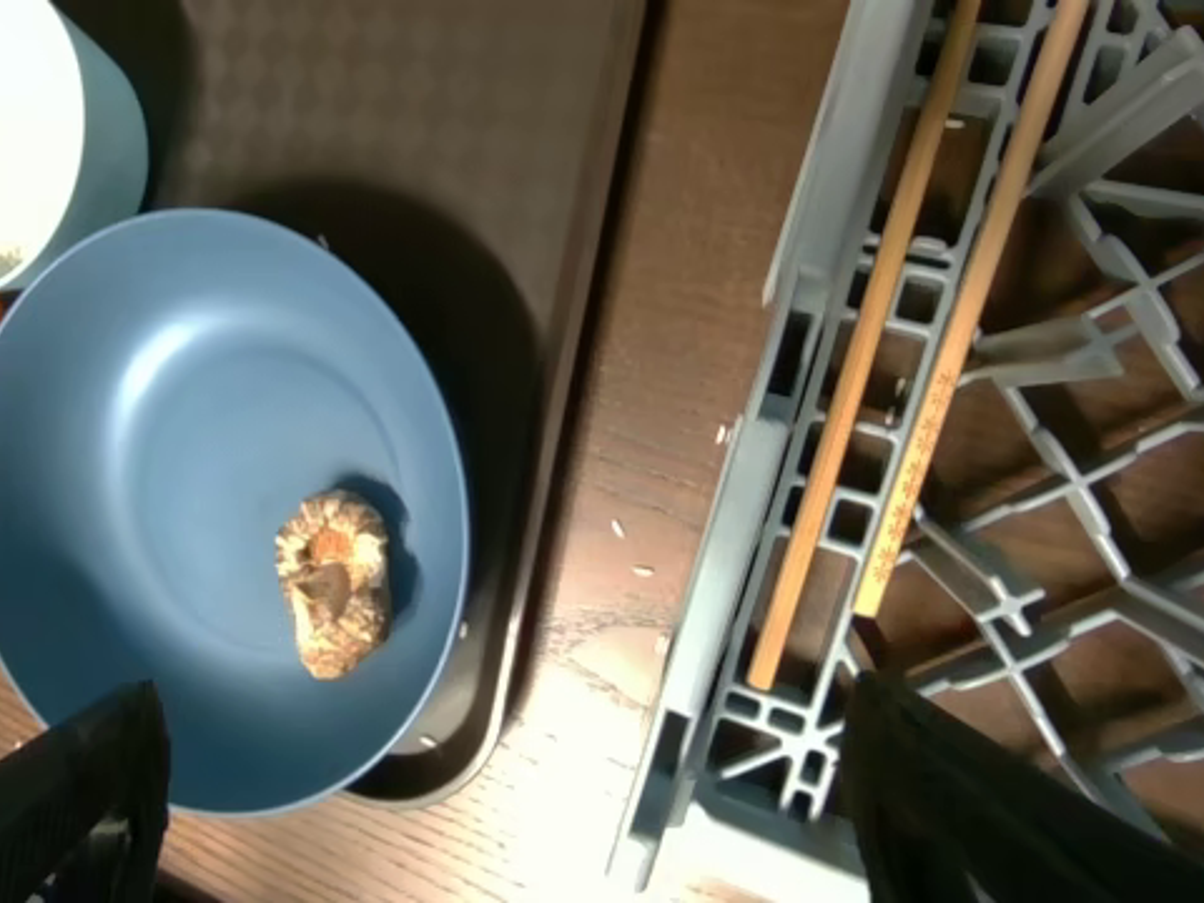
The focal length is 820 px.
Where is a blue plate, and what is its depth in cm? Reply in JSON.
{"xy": [204, 387], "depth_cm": 31.4}
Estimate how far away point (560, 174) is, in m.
0.273
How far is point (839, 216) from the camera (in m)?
0.160
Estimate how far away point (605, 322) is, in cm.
27.4
